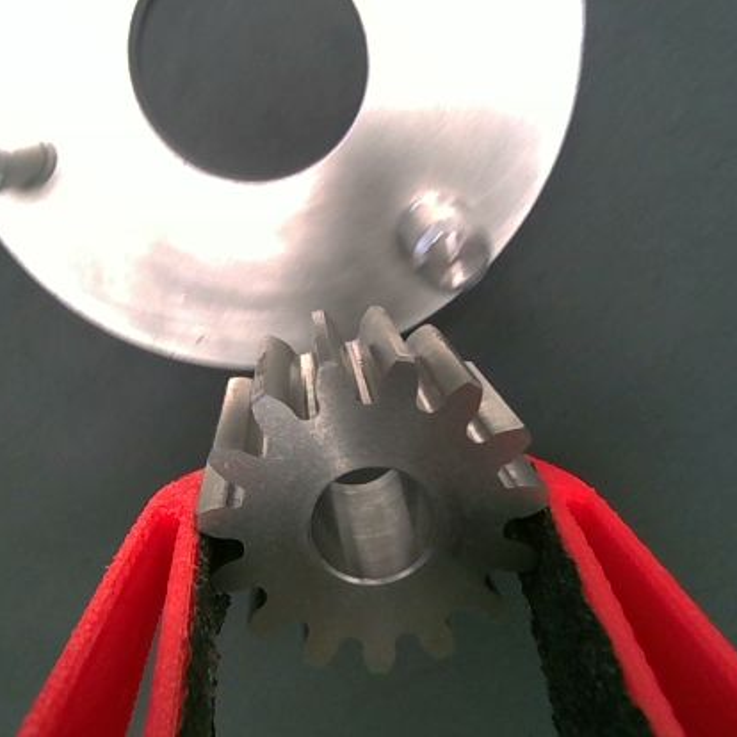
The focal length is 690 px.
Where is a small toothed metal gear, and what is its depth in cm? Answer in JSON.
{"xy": [392, 533], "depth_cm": 8.7}
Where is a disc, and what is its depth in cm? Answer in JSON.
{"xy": [191, 260], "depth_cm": 15.6}
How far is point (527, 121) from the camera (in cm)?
14.4
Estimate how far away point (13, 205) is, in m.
0.15
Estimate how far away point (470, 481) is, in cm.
7.9
